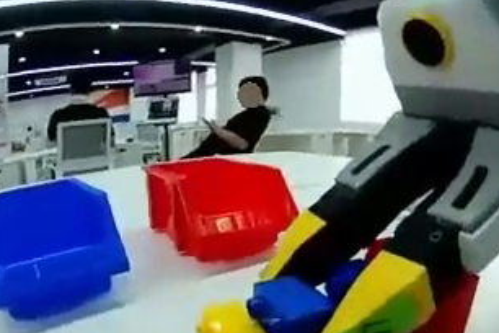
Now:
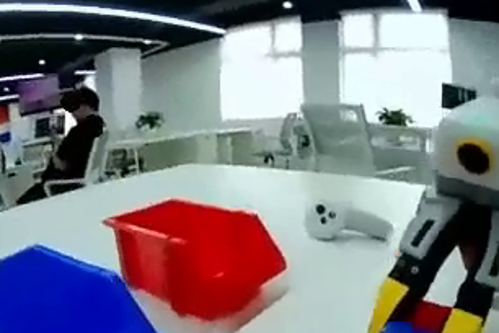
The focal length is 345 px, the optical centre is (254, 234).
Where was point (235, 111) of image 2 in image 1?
[355, 114]
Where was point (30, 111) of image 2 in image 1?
[143, 93]
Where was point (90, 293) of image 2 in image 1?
[91, 211]
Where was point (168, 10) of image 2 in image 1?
[285, 8]
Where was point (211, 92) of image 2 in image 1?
[331, 92]
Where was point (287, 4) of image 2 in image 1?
hidden
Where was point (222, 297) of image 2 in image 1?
[221, 242]
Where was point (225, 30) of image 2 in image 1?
[346, 31]
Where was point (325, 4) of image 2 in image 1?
hidden
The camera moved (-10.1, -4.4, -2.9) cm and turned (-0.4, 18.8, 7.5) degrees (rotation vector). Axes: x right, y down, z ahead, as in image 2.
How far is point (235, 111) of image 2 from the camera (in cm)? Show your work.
In image 1: (355, 114)
Lens distortion: too large to triangulate
Estimated depth ≈ 531.7 cm
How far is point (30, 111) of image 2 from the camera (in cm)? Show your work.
In image 1: (143, 93)
Lens distortion: too large to triangulate
Estimated depth ≈ 254.1 cm
